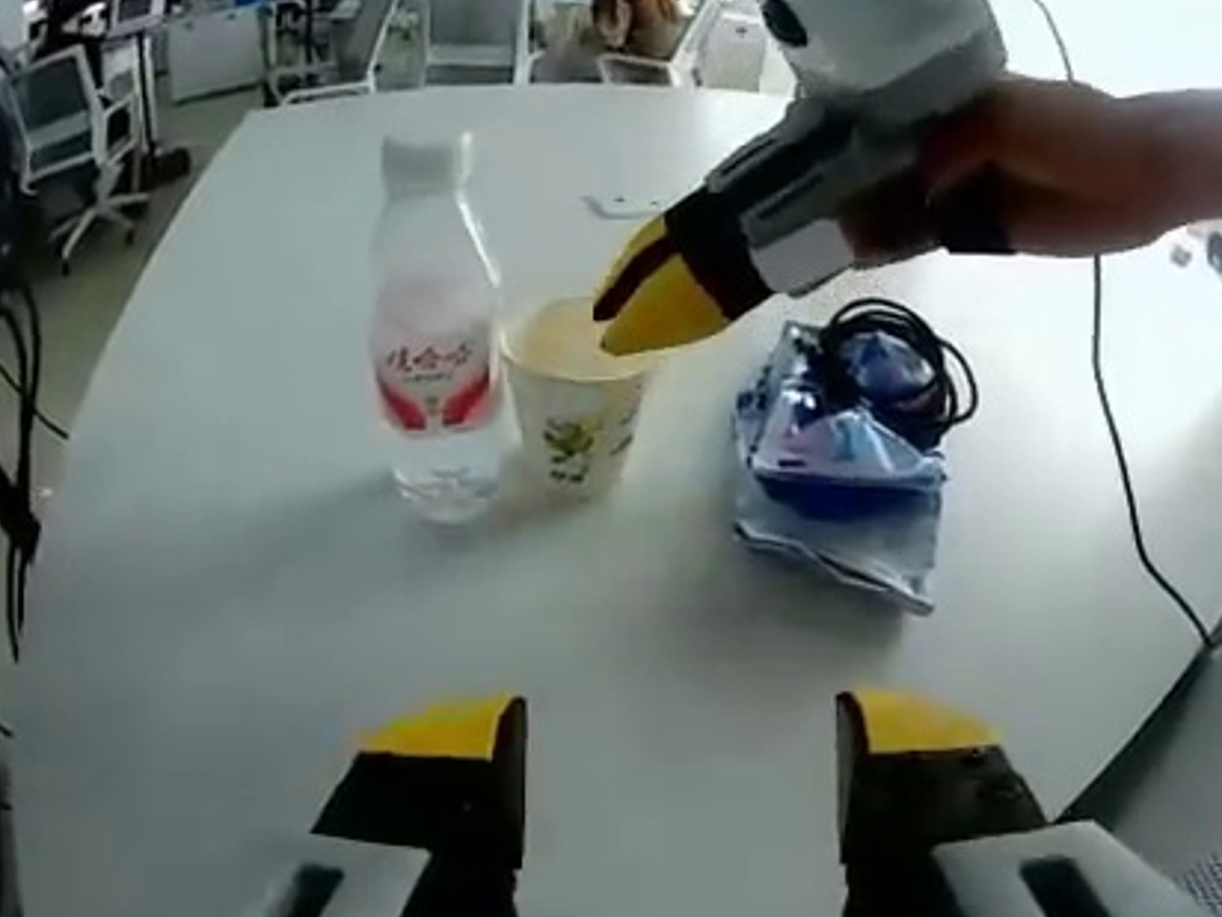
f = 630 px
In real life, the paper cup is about 9 centimeters long.
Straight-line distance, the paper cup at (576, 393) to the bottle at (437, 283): 7 centimeters.
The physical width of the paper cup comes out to 6 centimeters.
